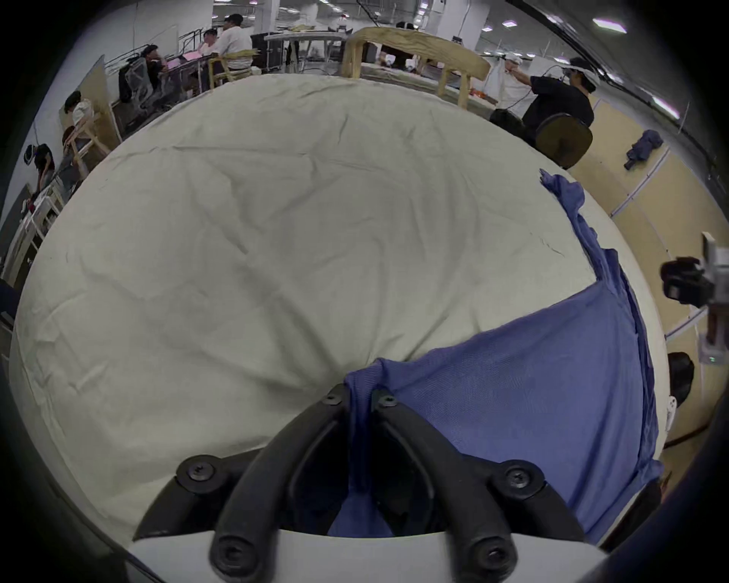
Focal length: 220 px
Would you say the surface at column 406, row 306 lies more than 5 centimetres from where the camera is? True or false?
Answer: True
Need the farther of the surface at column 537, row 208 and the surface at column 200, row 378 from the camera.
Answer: The surface at column 537, row 208
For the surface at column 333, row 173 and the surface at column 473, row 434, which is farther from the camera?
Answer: The surface at column 333, row 173
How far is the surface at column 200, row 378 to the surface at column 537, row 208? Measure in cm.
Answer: 39 centimetres
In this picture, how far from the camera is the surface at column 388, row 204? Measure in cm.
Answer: 16 centimetres
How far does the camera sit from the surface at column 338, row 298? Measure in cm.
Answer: 11 centimetres
